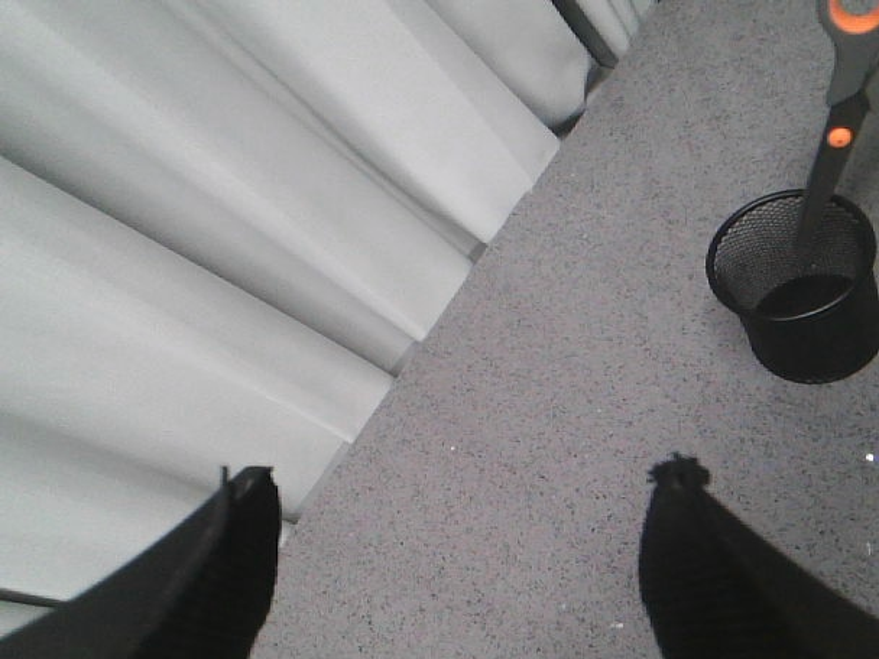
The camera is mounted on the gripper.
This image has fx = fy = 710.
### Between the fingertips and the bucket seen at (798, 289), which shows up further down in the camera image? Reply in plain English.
In the camera image, the fingertips appear further down.

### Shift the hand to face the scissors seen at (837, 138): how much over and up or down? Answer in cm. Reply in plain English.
Relative to where the gripper currently aims, the scissors seen at (837, 138) lie 18.3 cm to the right and 3.2 cm up.

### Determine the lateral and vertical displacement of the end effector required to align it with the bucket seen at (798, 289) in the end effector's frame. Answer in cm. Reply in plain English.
In the tool frame, pointing the fingers straight at the bucket seen at (798, 289) calls for a shift of 23.6 cm to the right and 8.3 cm down.

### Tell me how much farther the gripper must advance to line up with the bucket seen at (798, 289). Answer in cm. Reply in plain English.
The remaining forward travel before the fingers are even with the bucket seen at (798, 289) is 37.0 cm.

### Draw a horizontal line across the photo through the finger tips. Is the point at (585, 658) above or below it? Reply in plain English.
The point at (585, 658) appears below the finger tips in the photo.

